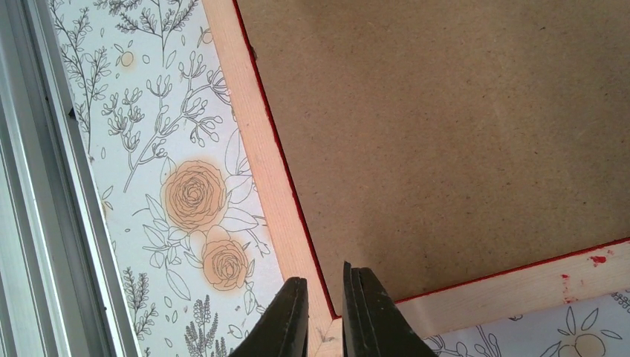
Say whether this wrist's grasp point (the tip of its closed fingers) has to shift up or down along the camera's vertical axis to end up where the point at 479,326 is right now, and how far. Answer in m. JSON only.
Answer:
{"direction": "down", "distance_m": 0.028}

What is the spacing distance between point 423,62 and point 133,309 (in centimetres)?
19.6

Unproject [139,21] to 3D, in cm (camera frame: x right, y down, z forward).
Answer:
(-10.7, -9.7, 19.1)

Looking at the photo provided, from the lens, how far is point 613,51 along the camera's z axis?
12.0 centimetres

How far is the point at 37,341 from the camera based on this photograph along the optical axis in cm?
18.5

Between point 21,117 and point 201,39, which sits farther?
point 21,117

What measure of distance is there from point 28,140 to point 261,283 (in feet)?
0.60

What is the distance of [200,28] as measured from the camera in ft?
0.59

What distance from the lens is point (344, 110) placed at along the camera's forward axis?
0.456ft

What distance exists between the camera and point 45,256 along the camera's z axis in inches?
7.49

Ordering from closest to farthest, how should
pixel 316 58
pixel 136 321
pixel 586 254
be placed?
pixel 586 254 < pixel 316 58 < pixel 136 321

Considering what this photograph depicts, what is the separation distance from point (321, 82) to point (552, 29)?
0.09m

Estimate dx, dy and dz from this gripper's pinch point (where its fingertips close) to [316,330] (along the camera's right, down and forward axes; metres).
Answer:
(-0.002, 0.031, 0.043)

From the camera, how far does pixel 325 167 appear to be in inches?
5.54

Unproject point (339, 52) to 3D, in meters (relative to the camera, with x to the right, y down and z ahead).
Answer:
(0.010, -0.056, 0.140)

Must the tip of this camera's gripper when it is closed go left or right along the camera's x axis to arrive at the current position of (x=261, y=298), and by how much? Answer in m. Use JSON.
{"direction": "left", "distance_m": 0.029}

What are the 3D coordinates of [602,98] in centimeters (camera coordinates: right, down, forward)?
(11.0, -3.2, 12.1)

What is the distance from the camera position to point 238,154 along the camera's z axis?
0.554ft

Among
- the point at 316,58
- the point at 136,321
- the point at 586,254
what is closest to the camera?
the point at 586,254

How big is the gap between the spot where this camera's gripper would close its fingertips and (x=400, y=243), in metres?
0.05

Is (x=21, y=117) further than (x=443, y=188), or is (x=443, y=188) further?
(x=21, y=117)

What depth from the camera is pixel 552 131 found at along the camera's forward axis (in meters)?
0.12

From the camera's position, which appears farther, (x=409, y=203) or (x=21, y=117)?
(x=21, y=117)

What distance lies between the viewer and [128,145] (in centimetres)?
18.6

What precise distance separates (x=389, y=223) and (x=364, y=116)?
47mm

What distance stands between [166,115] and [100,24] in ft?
0.26

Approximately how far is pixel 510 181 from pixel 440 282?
50 mm
